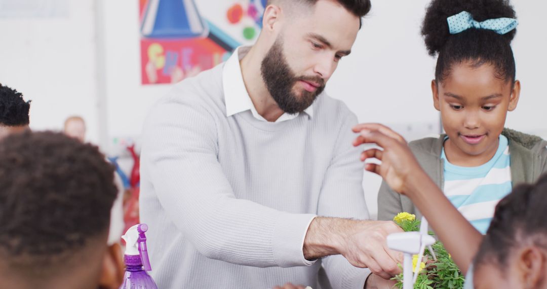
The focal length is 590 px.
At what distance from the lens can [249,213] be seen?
1427 mm

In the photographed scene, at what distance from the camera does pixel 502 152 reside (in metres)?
2.04

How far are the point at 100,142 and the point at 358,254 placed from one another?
2.81m

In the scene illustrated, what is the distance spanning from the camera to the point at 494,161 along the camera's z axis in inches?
80.0

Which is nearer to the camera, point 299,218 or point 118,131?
point 299,218

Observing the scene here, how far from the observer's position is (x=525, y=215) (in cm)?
83

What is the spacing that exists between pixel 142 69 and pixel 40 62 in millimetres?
686

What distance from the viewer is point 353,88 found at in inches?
156

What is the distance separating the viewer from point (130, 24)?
376 centimetres

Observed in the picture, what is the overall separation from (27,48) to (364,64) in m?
2.24

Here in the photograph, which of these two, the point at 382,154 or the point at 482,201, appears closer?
the point at 382,154

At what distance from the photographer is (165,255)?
5.92 feet

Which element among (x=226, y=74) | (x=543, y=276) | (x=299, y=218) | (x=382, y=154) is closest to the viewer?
(x=543, y=276)

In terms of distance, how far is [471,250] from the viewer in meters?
1.06

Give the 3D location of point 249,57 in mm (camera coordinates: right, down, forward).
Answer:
(-83, -303, 2031)

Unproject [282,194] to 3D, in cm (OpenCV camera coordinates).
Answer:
(3, 16, 189)

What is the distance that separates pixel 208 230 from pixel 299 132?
24.8 inches

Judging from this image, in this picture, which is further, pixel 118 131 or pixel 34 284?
pixel 118 131

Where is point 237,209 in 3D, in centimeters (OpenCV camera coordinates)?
(-9, 16, 143)

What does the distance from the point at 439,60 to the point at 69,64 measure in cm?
264

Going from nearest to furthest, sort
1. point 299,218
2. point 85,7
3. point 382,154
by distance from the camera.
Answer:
1. point 382,154
2. point 299,218
3. point 85,7

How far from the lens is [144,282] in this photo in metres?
1.35

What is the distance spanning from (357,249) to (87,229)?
2.37ft
